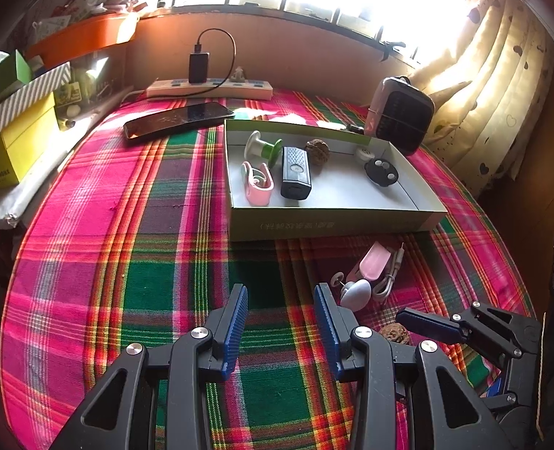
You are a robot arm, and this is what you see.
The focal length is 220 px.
- please estimate depth for the point at (326, 267)
- 6.7 in
- I'm trying to figure out if the point at (170, 197) or the tablecloth at pixel (134, 239) is closer to the camera. Which?
- The tablecloth at pixel (134, 239)
- Depth comparison between the point at (467, 163) and the point at (306, 145): which is farther?
- The point at (467, 163)
